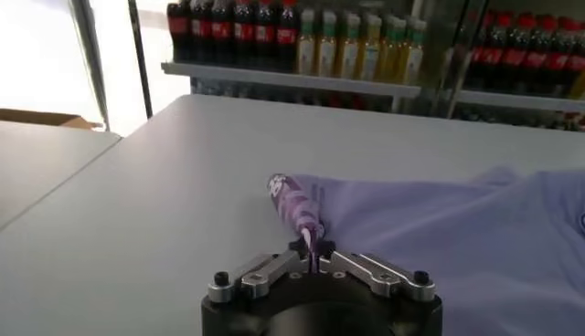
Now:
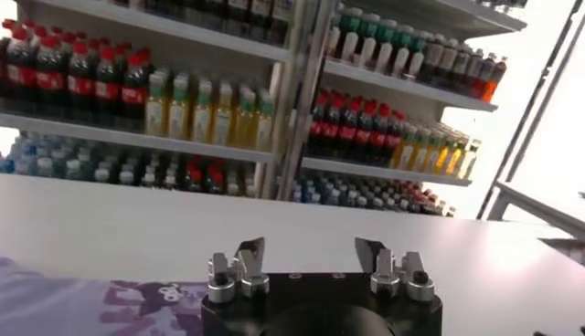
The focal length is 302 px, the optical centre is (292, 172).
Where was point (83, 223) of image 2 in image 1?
[306, 131]
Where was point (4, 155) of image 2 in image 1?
hidden
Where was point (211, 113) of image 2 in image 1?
[359, 47]
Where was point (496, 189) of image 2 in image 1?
out of view
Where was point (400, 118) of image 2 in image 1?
out of view
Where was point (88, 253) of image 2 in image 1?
[324, 152]
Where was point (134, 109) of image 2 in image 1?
[288, 49]
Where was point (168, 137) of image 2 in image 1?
[317, 75]
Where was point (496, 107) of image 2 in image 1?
out of view
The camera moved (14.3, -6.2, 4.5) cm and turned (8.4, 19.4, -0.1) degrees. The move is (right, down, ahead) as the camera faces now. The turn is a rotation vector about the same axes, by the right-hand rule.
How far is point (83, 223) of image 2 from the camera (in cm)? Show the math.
Same point in image 1: (306, 131)
Lens distortion: small
Without the rotation = (306, 131) rotated by (-8.4, -19.4, 0.1) degrees = (201, 175)
Parallax in x = 201 - 83 = 118 px
Pixels from centre = 201 - 292 = -91 px
Depth = (focal length * move right - pixels from centre * move ahead) / parallax = (302 * 14.3 - (-91) * 4.5) / 118 = (4318.6 - (-409.5)) / 118 = 4728.1 / 118 = 40.1 cm
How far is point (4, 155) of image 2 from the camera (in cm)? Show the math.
Same point in image 1: hidden, so can't triangulate
Depth by eye ≈ 98.5 cm
